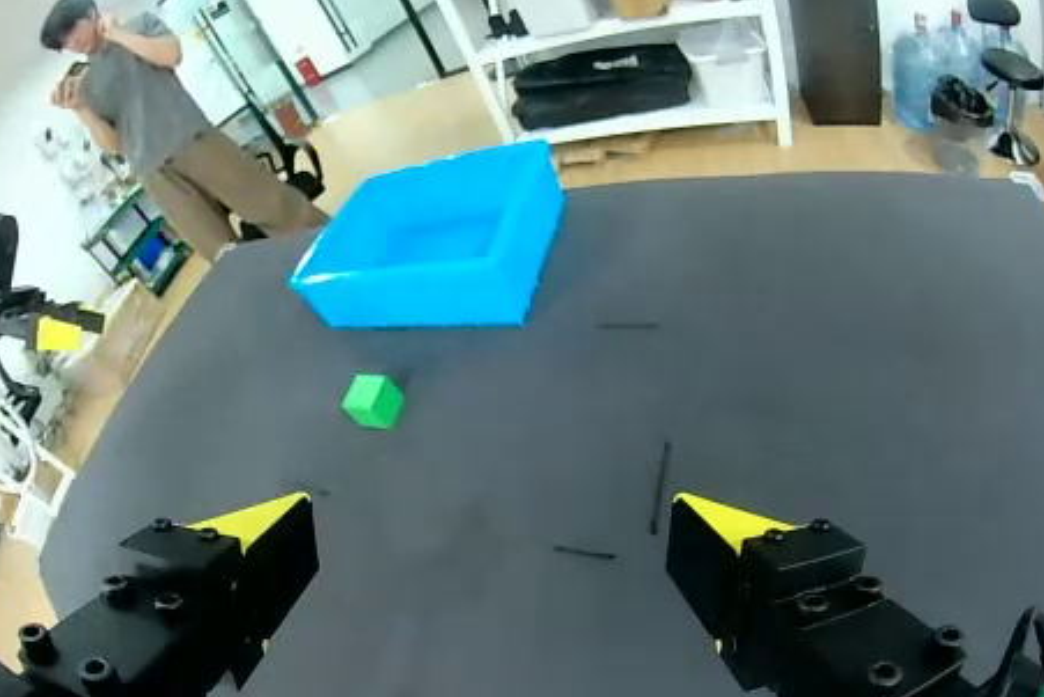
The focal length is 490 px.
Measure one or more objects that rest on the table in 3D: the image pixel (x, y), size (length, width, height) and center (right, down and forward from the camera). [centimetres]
1. green cube: [373, 401]; [3.6, 3.3, 2.7]; [-11.4, 4.4, 36.8] cm

